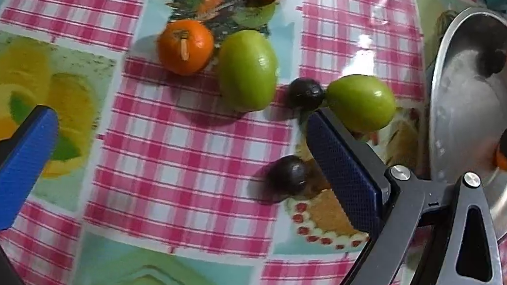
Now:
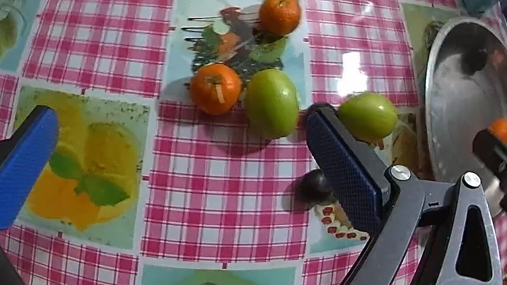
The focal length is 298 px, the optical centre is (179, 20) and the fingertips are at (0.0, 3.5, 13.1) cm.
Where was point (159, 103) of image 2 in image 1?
[127, 58]
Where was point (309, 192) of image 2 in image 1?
[280, 181]
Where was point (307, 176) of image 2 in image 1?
[280, 163]
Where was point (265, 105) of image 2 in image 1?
[238, 72]
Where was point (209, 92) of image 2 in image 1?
[175, 47]
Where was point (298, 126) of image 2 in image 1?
[276, 102]
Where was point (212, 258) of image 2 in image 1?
[160, 238]
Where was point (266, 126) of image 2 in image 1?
[236, 95]
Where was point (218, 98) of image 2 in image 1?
[181, 54]
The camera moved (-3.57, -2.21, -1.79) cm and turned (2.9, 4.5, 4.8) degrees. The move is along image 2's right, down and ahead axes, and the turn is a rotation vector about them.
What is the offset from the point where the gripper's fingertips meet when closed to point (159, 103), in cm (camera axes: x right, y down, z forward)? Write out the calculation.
Same point in image 1: (127, 58)
Lens distortion: small
Corrected for the turn = (127, 58) rotated by (-2.9, -4.5, -4.8) degrees = (106, 80)
Shift in x = 106 - 159 = -53 px
Pixels from centre = 106 - 179 = -73 px
Depth = (focal length * move right - pixels from centre * move ahead) / shift = (298 * (-3.57) - (-73) * (-1.79)) / (-53) = (-1063.86 - 130.67) / (-53) = -1194.53 / (-53) = 22.5 cm
Right of the camera: about -1.6 cm
Down from the camera: about 6.4 cm
Offset = (right, down, depth) - fingertips = (-1.6, 6.4, 22.5) - (0.0, 3.5, 13.1) = (-1.6, 2.9, 9.4) cm
Between the fingers? no
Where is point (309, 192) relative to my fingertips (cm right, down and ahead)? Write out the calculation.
Same point in image 1: (280, 181)
Lens distortion: too large to triangulate
Depth: about 17.2 cm
Right of the camera: about 9.2 cm
Down from the camera: about 12.2 cm
Offset = (right, down, depth) - fingertips = (9.2, 12.2, 17.2) - (0.0, 3.5, 13.1) = (9.2, 8.7, 4.1) cm
Between the fingers? no
